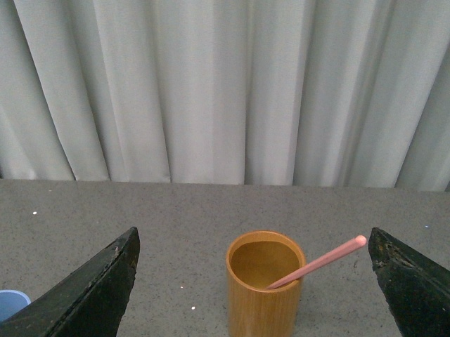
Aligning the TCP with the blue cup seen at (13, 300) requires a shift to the left.
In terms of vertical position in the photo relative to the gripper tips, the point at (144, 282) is further down.
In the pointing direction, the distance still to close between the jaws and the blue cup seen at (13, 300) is 9.8 cm.
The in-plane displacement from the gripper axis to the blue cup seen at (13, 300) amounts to 21.9 cm left and 17.9 cm down.
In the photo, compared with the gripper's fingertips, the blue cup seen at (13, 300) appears lower.
